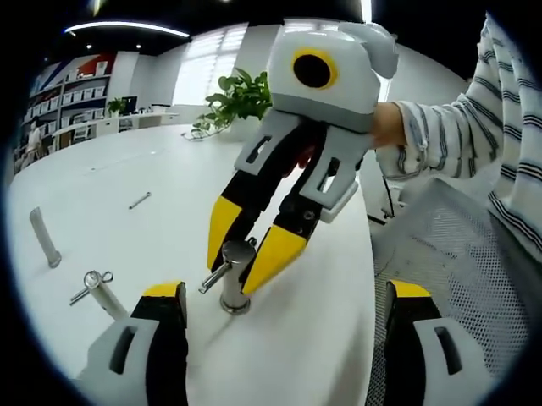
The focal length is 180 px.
When the spot at (192, 246) and the spot at (211, 230) are compared by camera distance, the farther is the spot at (192, 246).
The range from the camera to the spot at (207, 89) is 2614 mm.
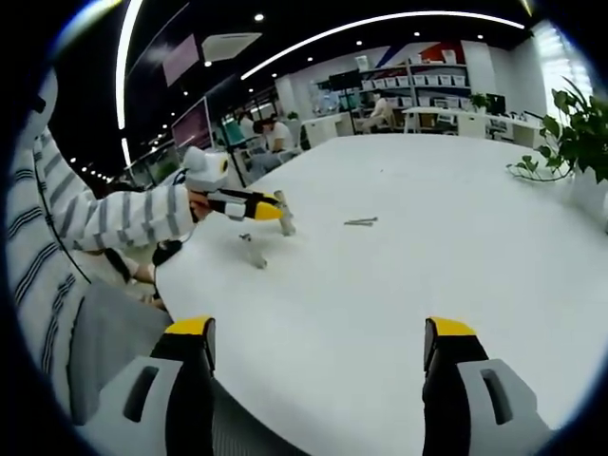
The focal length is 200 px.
When the spot at (304, 143) and the spot at (187, 309) are compared by camera distance, the farther is the spot at (304, 143).
The range from the camera to the spot at (314, 151) is 943 mm.
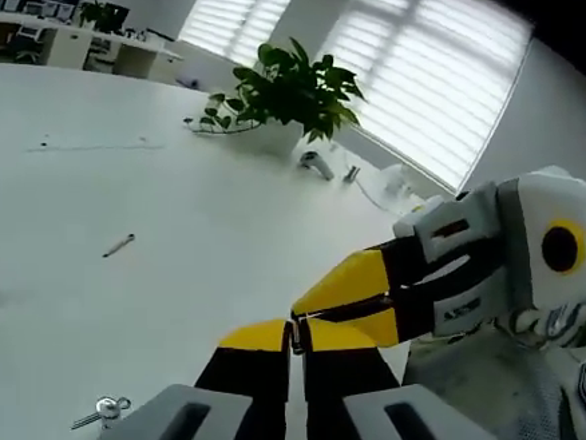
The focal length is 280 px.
When the spot at (389, 280) and the spot at (315, 260) are compared by camera distance, the farther is the spot at (315, 260).
The range from the camera to the spot at (513, 68) is 1617 mm.
